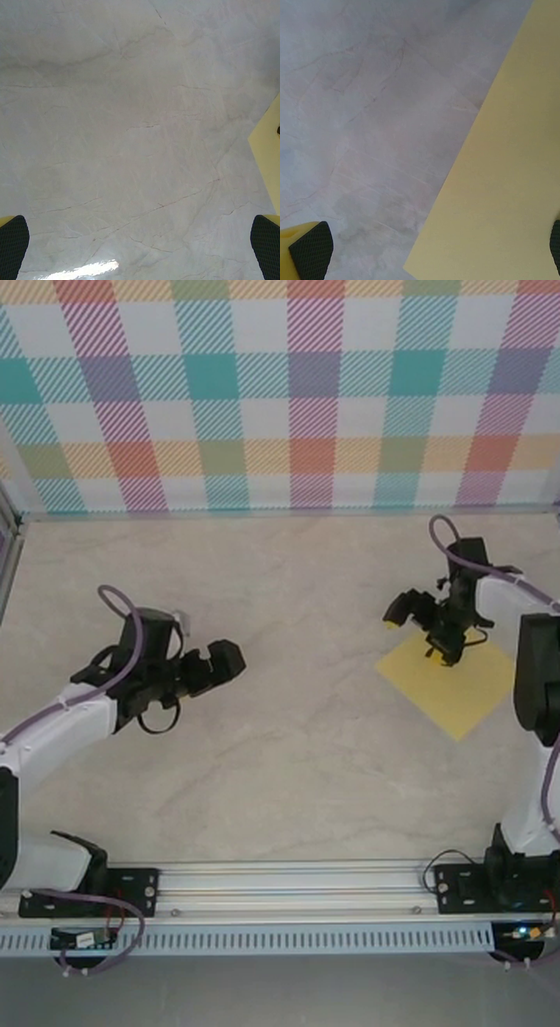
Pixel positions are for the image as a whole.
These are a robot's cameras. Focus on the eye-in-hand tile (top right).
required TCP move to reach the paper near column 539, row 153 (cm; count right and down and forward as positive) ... (3.4, -3.1, 0.6)
